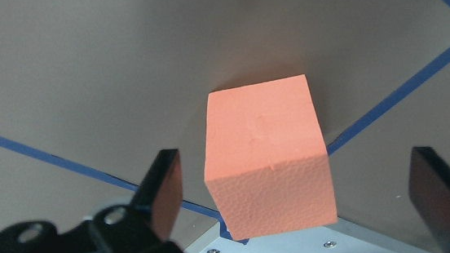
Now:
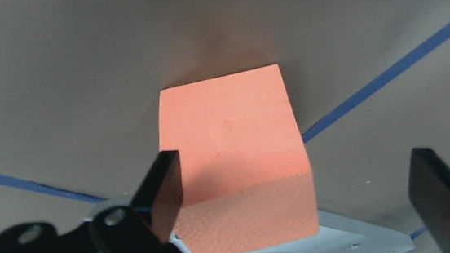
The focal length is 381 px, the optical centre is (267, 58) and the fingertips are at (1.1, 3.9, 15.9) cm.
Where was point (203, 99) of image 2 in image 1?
[243, 100]
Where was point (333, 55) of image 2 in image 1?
[353, 70]
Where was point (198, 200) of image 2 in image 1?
[235, 172]
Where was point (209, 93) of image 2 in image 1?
[247, 95]
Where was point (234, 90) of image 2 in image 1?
[268, 93]
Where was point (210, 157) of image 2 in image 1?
[246, 142]
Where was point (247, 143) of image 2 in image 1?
[276, 132]
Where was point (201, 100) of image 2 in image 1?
[241, 100]
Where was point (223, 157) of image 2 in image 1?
[256, 142]
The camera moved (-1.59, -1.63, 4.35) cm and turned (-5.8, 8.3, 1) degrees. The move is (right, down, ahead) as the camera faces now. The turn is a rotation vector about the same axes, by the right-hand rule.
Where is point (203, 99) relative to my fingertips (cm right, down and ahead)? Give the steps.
Same point in image 1: (243, 100)
Lens distortion: small
Without the rotation = (243, 100) rotated by (5.8, -8.3, -1) degrees = (187, 63)
Parallax in y = 63 − 99 = -36 px
Pixels from centre = 63 − 58 = 5 px
Depth = (focal length × move down − pixels from centre × move ahead) ÷ parallax = (381 × (-1.63) − 5 × 4.35) ÷ (-36) = (-621.03 − 21.75) ÷ (-36) = -642.78 ÷ (-36) = 17.9 cm
Right of the camera = (x − centre x) × depth ÷ focal length = (203 − 267) × 17.9 ÷ 381 = -3.0 cm
Down from the camera = (y − centre y) × depth ÷ focal length = (99 − 58) × 17.9 ÷ 381 = 1.9 cm
Offset = (right, down, depth) − fingertips = (-3.0, 1.9, 17.9) − (1.1, 3.9, 15.9) = (-4.1, -2.0, 2.0) cm
Between the fingers? no
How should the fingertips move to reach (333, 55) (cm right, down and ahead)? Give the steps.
Same point in image 1: (353, 70)
Lens distortion: small
Without the rotation = (353, 70) rotated by (5.8, -8.3, -1) degrees = (296, 30)
Parallax in x = 296 − 333 = -37 px
Pixels from centre = 296 − 267 = 29 px
Depth = (focal length × move right − pixels from centre × move ahead) ÷ parallax = (381 × (-1.59) − 29 × 4.35) ÷ (-37) = (-605.79 − 126.15) ÷ (-37) = -731.94 ÷ (-37) = 19.8 cm
Right of the camera = (x − centre x) × depth ÷ focal length = (333 − 267) × 19.8 ÷ 381 = 3.4 cm
Down from the camera = (y − centre y) × depth ÷ focal length = (55 − 58) × 19.8 ÷ 381 = -0.2 cm
Offset = (right, down, depth) − fingertips = (3.4, -0.2, 19.8) − (1.1, 3.9, 15.9) = (2.3, -4.1, 3.9) cm
Between the fingers? no
